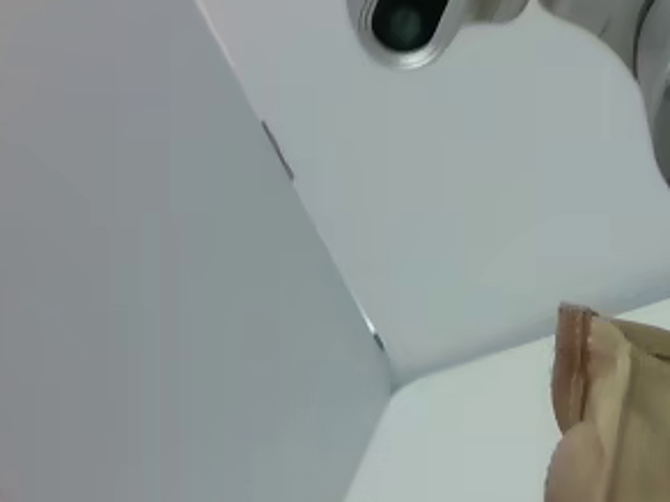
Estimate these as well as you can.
[INFO] range delta pixel [333, 374] minus pixel [134, 409]: 20.8 centimetres
[INFO] nearer to lens (pixel [265, 372] / pixel [26, 72]): pixel [26, 72]
[INFO] estimated depth of pixel [30, 216]: 66.9 centimetres
